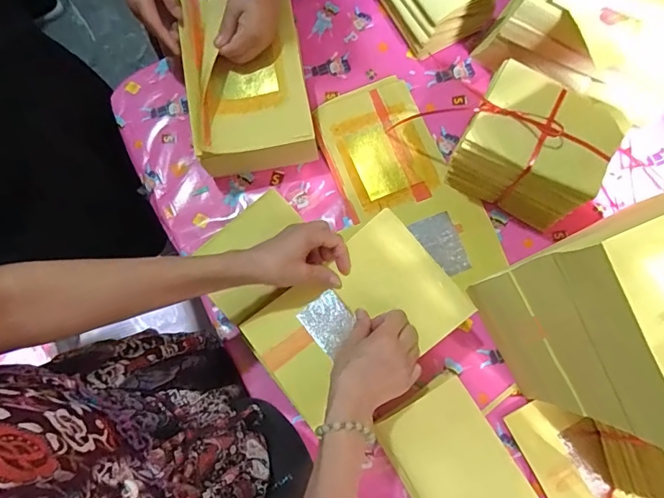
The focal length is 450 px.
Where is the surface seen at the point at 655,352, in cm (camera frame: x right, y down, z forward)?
(22.7, 7.3, 31.6)

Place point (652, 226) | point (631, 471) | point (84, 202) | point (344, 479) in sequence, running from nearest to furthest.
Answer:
point (652, 226), point (344, 479), point (631, 471), point (84, 202)

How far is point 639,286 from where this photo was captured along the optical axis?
1.041 feet

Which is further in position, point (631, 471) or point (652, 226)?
point (631, 471)

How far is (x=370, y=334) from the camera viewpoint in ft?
1.63

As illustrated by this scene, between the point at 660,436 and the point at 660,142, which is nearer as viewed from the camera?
the point at 660,436

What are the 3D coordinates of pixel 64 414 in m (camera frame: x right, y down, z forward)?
(-0.159, 0.098, 0.269)

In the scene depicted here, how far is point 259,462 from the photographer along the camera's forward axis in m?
0.43

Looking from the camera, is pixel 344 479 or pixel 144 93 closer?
pixel 344 479

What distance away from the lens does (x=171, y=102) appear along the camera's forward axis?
0.69 metres

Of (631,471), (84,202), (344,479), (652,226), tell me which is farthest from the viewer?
(84,202)

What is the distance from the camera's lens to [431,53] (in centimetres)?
69.5

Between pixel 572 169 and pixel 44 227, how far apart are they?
2.270 feet

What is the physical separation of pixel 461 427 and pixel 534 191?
29.7 cm

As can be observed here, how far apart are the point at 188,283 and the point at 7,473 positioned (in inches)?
9.89

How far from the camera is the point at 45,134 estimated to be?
56.4 cm

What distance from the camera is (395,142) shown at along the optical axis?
67.5 centimetres

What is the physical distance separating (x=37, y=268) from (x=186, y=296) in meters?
0.13

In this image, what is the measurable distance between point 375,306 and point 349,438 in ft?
0.55

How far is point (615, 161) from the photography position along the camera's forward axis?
0.65 metres

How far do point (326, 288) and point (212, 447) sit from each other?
0.22m

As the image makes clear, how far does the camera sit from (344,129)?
26.35 inches

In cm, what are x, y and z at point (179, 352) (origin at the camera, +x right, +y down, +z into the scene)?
(-18.1, 12.3, 53.7)
